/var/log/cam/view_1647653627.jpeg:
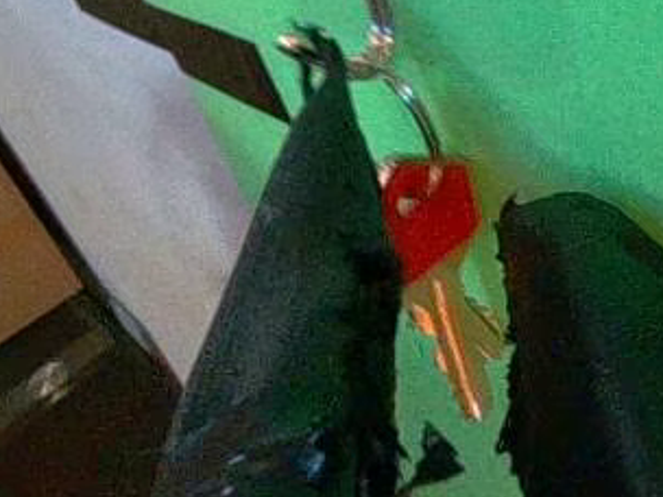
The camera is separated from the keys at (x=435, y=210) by 11.9 centimetres.
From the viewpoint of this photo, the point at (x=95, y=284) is 62.8 centimetres away.
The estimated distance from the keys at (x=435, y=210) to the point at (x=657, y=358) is 5.1 centimetres.
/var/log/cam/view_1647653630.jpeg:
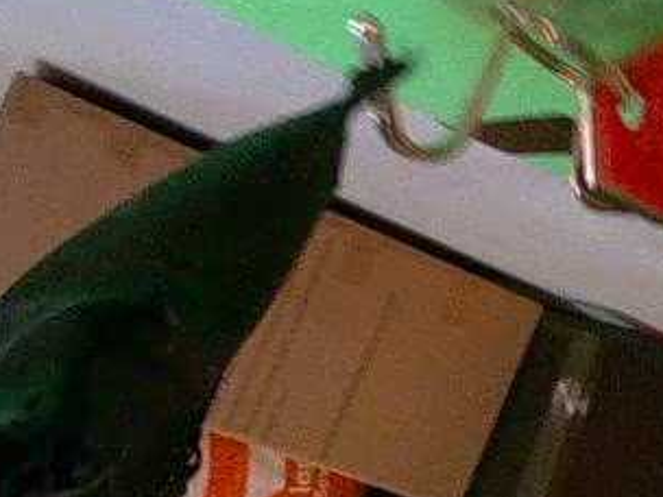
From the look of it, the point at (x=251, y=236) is 8.5 centimetres from the camera.
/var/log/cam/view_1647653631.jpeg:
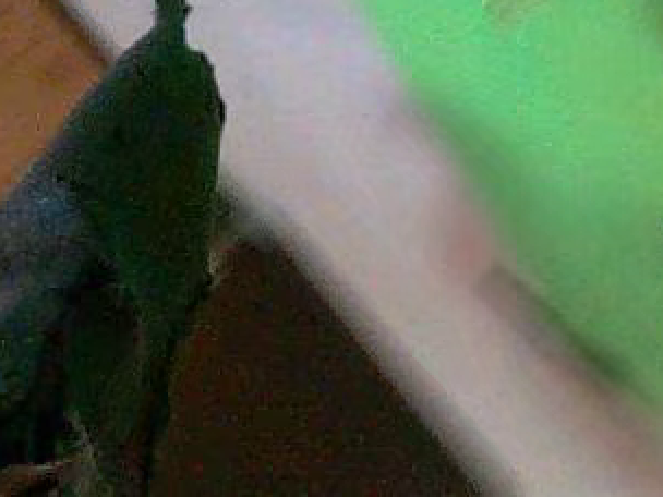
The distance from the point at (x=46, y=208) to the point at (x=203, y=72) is 2.8 centimetres.
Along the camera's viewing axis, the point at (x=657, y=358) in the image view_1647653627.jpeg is 7.2 centimetres out.
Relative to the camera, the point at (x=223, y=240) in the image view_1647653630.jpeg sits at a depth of 8.2 centimetres.
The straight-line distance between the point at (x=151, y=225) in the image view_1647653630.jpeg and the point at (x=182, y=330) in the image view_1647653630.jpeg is 1.0 centimetres.
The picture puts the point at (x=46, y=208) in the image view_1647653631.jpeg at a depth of 6.9 centimetres.
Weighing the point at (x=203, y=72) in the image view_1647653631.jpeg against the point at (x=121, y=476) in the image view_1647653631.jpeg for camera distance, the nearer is the point at (x=121, y=476) in the image view_1647653631.jpeg.
